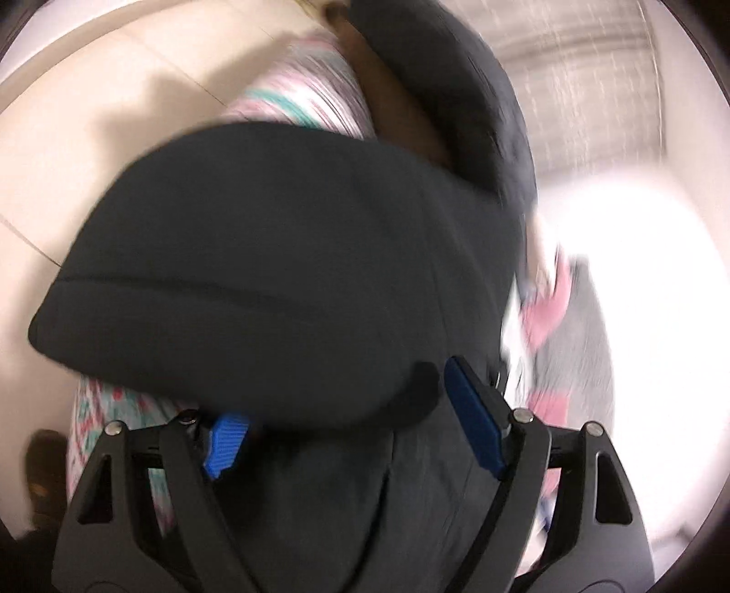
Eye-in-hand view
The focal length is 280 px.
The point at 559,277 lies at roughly 4.7 ft from the camera.
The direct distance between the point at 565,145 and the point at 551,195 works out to 1.9 ft.
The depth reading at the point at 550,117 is 4.9 ft.
